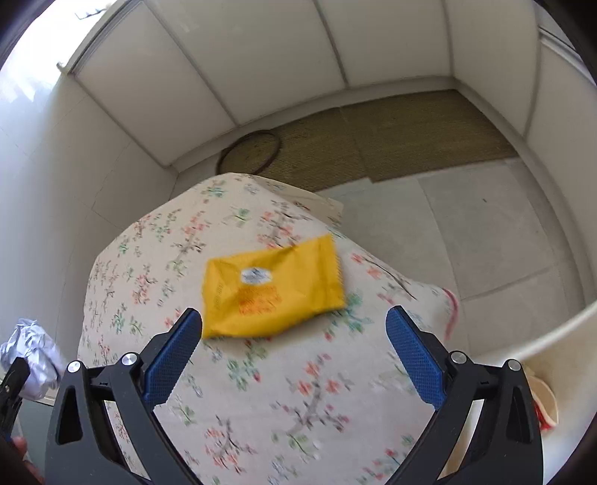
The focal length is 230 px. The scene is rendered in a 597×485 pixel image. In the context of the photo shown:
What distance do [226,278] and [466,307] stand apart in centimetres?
40.6

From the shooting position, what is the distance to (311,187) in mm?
580

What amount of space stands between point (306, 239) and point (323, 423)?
150 millimetres

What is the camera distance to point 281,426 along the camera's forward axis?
5.23 inches

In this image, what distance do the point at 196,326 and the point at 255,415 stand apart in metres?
0.11

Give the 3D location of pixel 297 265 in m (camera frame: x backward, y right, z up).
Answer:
(-0.182, 0.002, -0.015)

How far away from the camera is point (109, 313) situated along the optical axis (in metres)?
0.26

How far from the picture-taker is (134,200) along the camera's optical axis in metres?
0.69

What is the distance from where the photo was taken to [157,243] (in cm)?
27.5

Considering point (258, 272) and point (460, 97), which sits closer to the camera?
point (258, 272)

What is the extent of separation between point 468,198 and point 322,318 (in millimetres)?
469

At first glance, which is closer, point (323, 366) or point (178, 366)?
point (178, 366)

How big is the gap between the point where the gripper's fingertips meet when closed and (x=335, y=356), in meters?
0.05

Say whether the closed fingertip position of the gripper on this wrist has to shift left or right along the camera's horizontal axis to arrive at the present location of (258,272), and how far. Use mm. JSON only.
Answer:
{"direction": "left", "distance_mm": 31}

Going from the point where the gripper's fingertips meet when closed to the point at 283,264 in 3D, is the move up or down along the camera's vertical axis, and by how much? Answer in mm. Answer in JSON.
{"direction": "up", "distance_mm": 22}

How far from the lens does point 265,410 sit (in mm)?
143

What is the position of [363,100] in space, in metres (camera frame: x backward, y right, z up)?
(-0.653, 0.239, 0.507)

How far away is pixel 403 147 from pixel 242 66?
1.719 ft

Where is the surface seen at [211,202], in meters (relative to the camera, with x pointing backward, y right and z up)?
(-0.270, -0.102, 0.055)

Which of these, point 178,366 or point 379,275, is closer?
point 178,366

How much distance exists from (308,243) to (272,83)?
2.124 feet

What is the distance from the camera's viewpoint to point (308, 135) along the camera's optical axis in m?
0.68

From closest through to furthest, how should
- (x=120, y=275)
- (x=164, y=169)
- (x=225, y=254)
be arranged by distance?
(x=225, y=254) → (x=120, y=275) → (x=164, y=169)

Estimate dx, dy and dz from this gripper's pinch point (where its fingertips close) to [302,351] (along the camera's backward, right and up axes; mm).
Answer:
(-29, 5, -41)

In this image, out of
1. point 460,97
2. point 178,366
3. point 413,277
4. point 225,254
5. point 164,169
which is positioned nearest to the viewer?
point 178,366

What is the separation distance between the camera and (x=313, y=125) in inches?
27.51

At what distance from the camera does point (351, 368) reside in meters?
0.14
